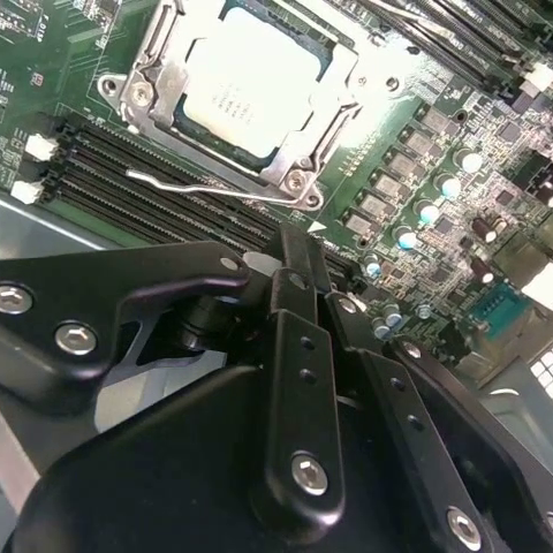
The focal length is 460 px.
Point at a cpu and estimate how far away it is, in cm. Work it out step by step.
Location: (260, 78)
Opposite edges: (194, 49), (305, 120)
Size in pixels = √((305 − 194)² + (120 − 49)²) = 132 px
Real size ≈ 4.9 cm
Depth = focal length × real size / size in pixels = 460 × 4.9 / 132 = 17.1 cm
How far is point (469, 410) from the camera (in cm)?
10.2
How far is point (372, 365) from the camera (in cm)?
9.7
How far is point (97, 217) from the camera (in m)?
0.20
